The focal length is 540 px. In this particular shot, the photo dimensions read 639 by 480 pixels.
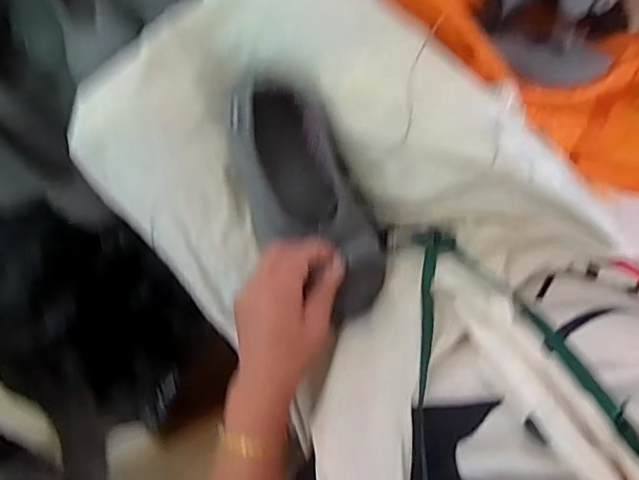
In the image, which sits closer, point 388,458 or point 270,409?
point 388,458

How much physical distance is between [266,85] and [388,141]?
116 millimetres

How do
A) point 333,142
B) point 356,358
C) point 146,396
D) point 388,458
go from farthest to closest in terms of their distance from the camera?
point 146,396, point 333,142, point 356,358, point 388,458

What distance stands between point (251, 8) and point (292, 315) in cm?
27.4

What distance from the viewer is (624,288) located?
38.0cm

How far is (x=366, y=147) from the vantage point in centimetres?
48.2

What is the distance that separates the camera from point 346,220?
0.47m

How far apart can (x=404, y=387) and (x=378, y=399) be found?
18 mm

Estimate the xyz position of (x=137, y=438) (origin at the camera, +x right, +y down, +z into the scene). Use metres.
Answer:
(-0.282, 0.308, 0.837)

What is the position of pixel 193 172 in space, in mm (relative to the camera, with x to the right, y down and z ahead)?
(-113, -61, 484)

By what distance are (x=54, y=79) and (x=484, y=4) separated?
25.50 inches

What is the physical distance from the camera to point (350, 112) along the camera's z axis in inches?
18.53

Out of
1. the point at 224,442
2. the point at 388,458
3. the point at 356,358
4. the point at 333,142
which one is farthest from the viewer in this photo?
the point at 333,142

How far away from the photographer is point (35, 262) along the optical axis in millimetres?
774

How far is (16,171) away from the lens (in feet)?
2.49

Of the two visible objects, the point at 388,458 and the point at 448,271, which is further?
the point at 448,271

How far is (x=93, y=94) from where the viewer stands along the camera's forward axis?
49.3 cm

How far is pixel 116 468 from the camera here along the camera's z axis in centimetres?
83.1

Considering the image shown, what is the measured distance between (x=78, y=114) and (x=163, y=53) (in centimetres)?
9.6

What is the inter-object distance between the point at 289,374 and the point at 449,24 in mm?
525

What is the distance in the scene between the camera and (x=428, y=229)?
0.48 meters

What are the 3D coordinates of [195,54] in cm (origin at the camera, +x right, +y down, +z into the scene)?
(-11.7, -17.5, 50.9)

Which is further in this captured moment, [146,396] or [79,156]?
[146,396]
